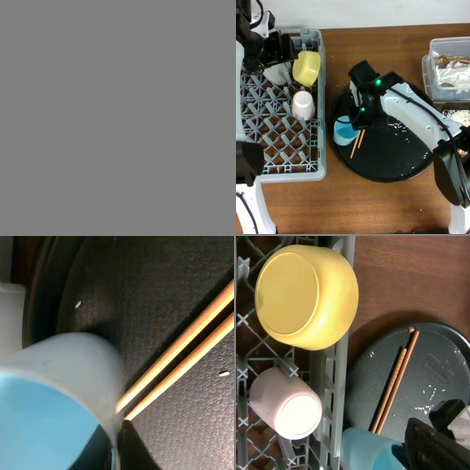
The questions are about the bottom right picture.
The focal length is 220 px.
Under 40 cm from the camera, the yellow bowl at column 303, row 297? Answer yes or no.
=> Yes
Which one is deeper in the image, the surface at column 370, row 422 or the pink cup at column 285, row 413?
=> The surface at column 370, row 422 is more distant.
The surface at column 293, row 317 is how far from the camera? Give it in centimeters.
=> Approximately 20.8 cm.
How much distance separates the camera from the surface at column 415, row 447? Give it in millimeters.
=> Approximately 91 mm.
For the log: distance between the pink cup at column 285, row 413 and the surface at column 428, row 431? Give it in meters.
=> ~0.166 m
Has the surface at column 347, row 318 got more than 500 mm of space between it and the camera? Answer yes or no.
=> No
